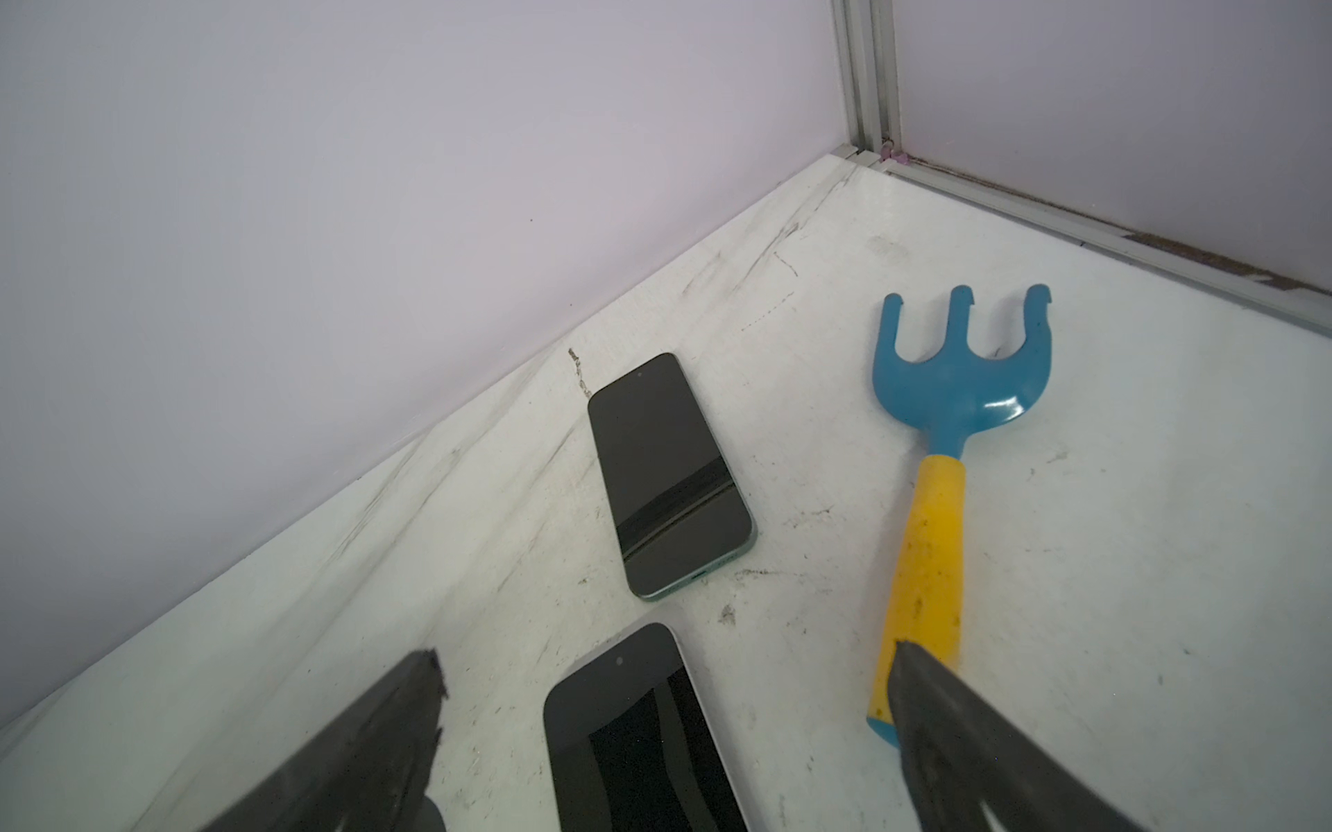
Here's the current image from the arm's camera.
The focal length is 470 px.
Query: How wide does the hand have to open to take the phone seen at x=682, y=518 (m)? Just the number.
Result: 0.070
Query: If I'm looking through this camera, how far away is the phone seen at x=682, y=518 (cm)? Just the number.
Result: 24.8
